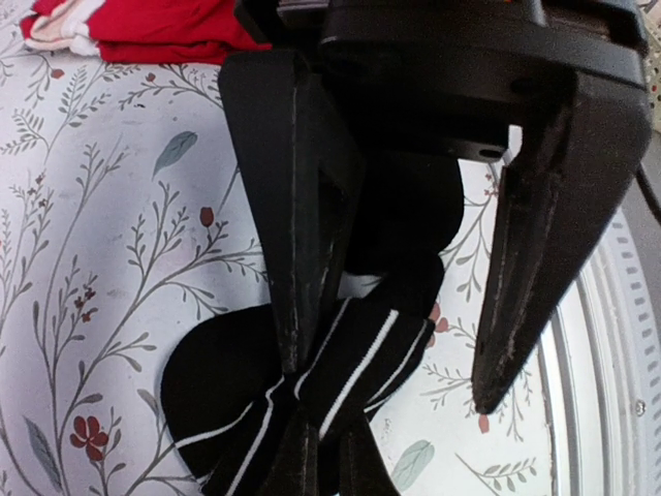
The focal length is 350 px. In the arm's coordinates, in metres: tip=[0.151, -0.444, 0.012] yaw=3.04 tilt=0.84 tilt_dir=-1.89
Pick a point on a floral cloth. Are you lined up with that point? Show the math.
Floral cloth: at (129, 243)
Going straight down, the gripper lands at: (328, 421)
Error right in the picture ≈ -0.071 m
Error up in the picture ≈ 0.056 m
Picture right, in the arm's axes = (cos(yaw), sin(yaw)) = (cos(3.04), sin(3.04)) = (-0.995, 0.101)
Picture up, in the arm's axes = (-sin(yaw), cos(yaw)) = (-0.101, -0.995)
Move = error right × picture right + error up × picture up = -0.071 × (-0.995, 0.101) + 0.056 × (-0.101, -0.995) = (0.065, -0.063) m
Target = tip + move = (0.151, -0.444) + (0.065, -0.063) = (0.216, -0.507) m
Distance to move = √(0.065² + (-0.063)²) = 0.091 m
Lined up (within 0.02 m)? 0.091 ≥ 0.02, so no
